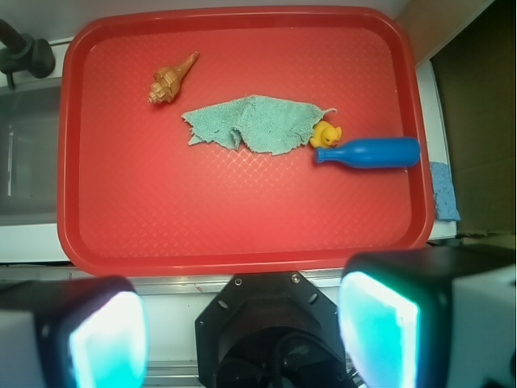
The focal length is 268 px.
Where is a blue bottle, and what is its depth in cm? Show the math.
Position in the image: (369, 153)
Endpoints: (315, 155), (420, 152)
Span in pixels = sqrt((420 - 315)^2 + (155 - 152)^2) = 105 px
Real span ≈ 11.8 cm
Depth = focal length * real span / span in pixels = 268 * 11.8 / 105 = 30.1 cm
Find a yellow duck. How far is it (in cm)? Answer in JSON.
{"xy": [326, 134], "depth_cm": 29.1}
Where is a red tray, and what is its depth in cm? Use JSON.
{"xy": [242, 263], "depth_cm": 27.9}
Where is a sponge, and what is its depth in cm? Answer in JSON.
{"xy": [443, 192], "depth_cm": 29.1}
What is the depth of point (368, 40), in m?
0.320
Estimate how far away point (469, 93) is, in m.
0.276
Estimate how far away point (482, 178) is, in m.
0.271
